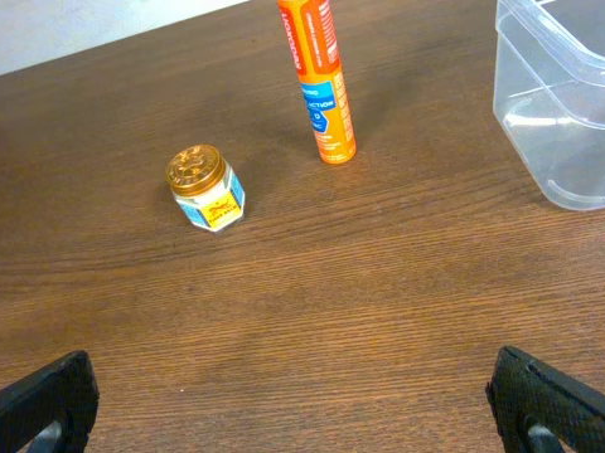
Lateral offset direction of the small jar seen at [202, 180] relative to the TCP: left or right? left
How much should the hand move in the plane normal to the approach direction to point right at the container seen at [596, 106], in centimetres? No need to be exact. 13 cm right / 4 cm up
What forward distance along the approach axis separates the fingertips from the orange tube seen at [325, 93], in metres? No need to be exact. approx. 0.20 m
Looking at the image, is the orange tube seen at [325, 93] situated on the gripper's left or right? right
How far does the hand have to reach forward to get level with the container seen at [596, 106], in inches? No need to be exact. approx. 4 in
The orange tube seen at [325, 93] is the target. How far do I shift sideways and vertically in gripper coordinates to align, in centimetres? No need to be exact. 2 cm right / 3 cm up
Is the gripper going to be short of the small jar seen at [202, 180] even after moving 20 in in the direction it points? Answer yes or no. no
